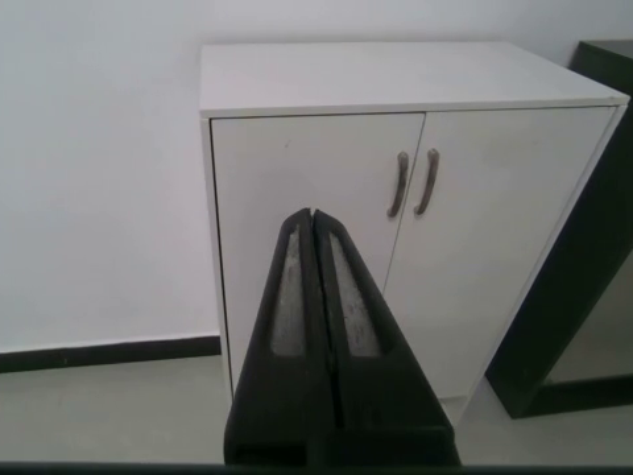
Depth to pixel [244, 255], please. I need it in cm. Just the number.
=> 53.9
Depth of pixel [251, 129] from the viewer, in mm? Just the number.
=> 443
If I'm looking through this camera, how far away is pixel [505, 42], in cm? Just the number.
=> 72.6
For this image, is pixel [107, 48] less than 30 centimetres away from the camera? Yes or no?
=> No.
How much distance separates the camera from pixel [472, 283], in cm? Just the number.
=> 67.7
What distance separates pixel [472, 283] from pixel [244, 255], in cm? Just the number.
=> 35.5
